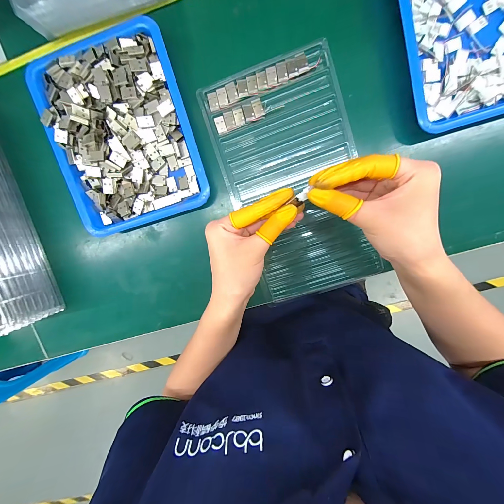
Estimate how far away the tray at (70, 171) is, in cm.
28.5
